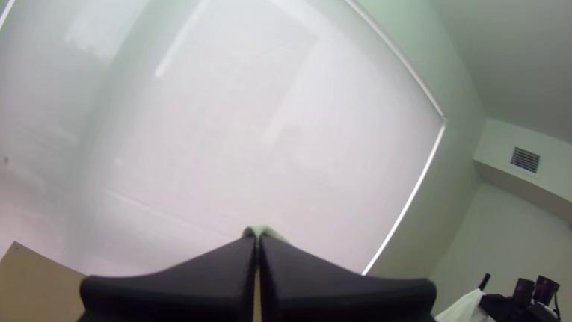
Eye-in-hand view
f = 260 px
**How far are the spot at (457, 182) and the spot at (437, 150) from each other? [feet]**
The straight-line distance between the spot at (457, 182) and the spot at (437, 150) is 1.4 ft.

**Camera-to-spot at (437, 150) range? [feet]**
The spot at (437, 150) has a depth from the camera of 4.1 ft.

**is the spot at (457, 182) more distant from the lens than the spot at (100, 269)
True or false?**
True.

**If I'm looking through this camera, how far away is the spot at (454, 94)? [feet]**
Along the camera's viewing axis, the spot at (454, 94) is 4.0 ft out.

